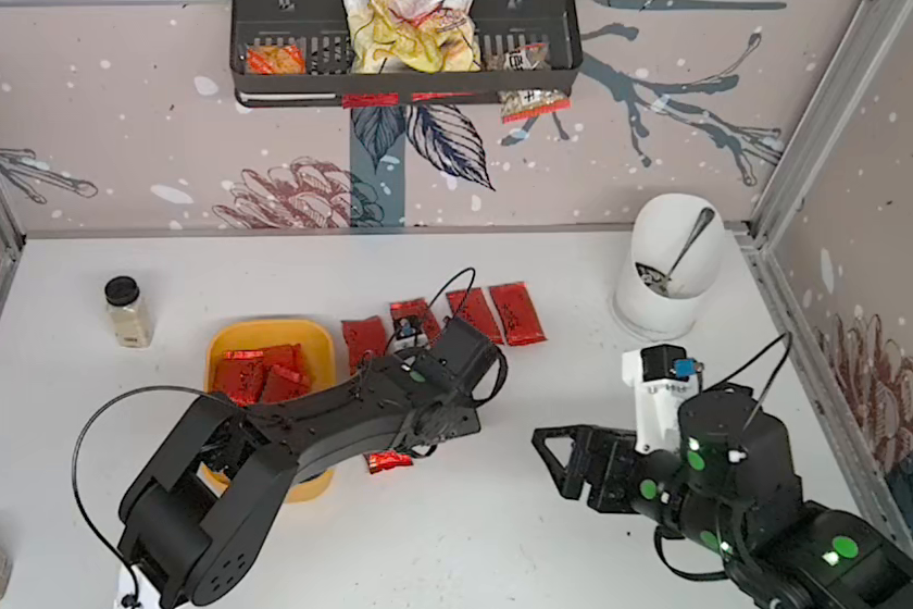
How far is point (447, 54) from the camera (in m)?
0.89
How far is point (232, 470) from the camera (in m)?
0.60
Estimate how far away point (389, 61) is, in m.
0.88
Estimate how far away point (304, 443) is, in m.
0.59
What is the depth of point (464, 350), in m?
0.78
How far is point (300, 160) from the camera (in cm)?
119.0
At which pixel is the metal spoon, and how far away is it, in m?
(659, 282), 1.102 m
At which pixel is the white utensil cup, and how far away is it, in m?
(673, 260), 1.054 m
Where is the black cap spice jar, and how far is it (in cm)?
(130, 318), 104.4 cm
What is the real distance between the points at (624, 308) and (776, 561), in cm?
58.5
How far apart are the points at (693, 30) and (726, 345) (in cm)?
42.5
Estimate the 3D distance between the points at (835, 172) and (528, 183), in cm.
41.9
